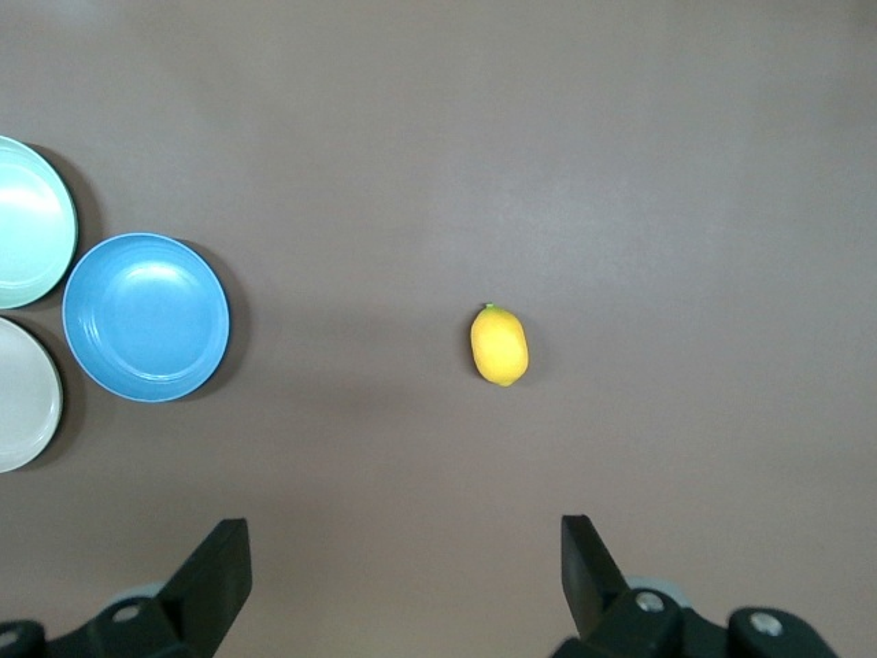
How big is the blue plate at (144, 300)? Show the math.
True span ≈ 19.9 cm
Edges: (84, 256), (208, 379)
Apparent span = sqrt((208 - 84)^2 + (379 - 256)^2) = 175 px
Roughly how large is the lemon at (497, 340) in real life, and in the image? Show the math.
True span ≈ 8.8 cm
Edges: (491, 305), (507, 386)
Apparent span = sqrt((507 - 491)^2 + (386 - 305)^2) = 83 px
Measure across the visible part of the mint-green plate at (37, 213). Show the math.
True span ≈ 16.3 cm
Edges: (38, 155), (38, 298)
Apparent span = 298 - 155 = 143 px
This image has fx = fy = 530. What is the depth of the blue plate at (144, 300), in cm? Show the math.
Distance from the camera = focal length * true span / apparent span = 530 * 19.9 / 175 = 60.3 cm
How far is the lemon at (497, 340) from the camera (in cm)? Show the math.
Distance from the camera = focal length * true span / apparent span = 530 * 8.8 / 83 = 56.2 cm
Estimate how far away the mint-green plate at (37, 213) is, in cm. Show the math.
Distance from the camera = focal length * true span / apparent span = 530 * 16.3 / 143 = 60.4 cm
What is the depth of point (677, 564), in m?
0.640
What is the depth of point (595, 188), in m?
0.596
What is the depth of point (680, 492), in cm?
63.0
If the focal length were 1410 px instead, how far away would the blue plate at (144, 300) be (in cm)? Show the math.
Distance from the camera = focal length * true span / apparent span = 1410 * 19.9 / 175 = 160.3 cm
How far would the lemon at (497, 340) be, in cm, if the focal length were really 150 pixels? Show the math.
Distance from the camera = focal length * true span / apparent span = 150 * 8.8 / 83 = 15.9 cm
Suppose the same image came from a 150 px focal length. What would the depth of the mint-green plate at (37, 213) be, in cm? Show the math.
Distance from the camera = focal length * true span / apparent span = 150 * 16.3 / 143 = 17.1 cm
